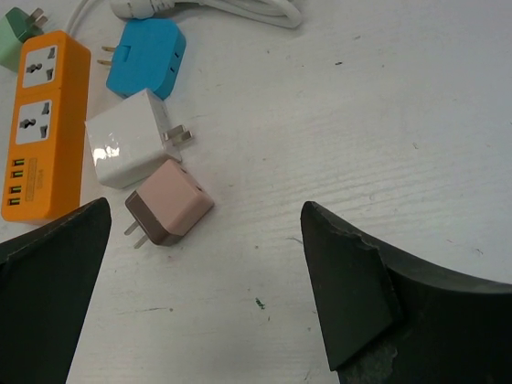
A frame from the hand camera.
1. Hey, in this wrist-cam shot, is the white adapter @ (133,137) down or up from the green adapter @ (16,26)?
Down.
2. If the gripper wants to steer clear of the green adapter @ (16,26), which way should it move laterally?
Right.
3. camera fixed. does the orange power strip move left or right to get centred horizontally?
Right.
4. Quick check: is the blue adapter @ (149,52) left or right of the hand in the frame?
Left.
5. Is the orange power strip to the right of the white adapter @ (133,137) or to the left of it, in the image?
Left.
